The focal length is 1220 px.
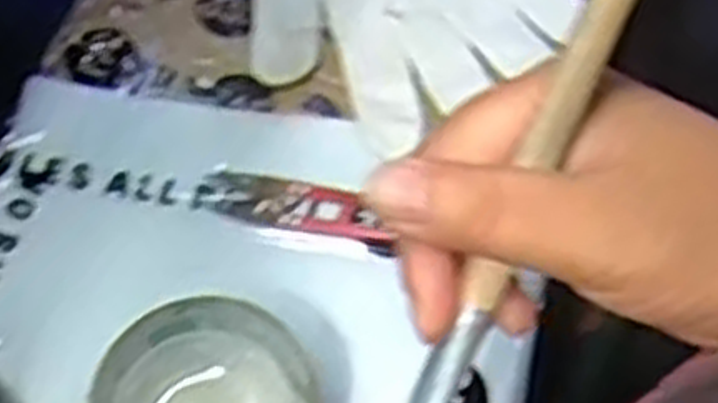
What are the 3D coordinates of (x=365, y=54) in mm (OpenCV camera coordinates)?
(3, -69, 573)

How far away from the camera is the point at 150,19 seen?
23.28 inches

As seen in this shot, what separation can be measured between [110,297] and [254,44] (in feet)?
0.460

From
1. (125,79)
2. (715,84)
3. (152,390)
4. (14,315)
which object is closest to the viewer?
(152,390)

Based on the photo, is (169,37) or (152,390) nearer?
(152,390)

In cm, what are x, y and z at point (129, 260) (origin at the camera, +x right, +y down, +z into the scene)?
(-9.9, 2.6, 52.9)

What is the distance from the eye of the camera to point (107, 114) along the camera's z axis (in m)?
0.560

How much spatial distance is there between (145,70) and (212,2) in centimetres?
5.1

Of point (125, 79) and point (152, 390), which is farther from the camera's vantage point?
point (125, 79)

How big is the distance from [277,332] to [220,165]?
0.112 m

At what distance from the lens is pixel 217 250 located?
1.735ft

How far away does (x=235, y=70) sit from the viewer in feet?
1.886

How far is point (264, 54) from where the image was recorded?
0.573 metres

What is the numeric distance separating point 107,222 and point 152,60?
0.287ft

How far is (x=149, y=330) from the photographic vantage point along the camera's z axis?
46.9cm

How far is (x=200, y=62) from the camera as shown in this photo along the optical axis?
22.81 inches

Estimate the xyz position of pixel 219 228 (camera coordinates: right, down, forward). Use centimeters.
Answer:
(-6.1, 1.2, 53.3)

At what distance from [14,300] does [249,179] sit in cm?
11.2

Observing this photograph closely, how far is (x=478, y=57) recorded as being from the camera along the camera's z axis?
1.874 feet

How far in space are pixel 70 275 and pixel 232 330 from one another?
98 millimetres

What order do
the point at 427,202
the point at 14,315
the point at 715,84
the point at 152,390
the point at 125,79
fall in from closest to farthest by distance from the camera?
1. the point at 427,202
2. the point at 152,390
3. the point at 14,315
4. the point at 125,79
5. the point at 715,84

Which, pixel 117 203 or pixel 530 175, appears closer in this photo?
pixel 530 175

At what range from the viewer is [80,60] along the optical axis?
0.573 meters
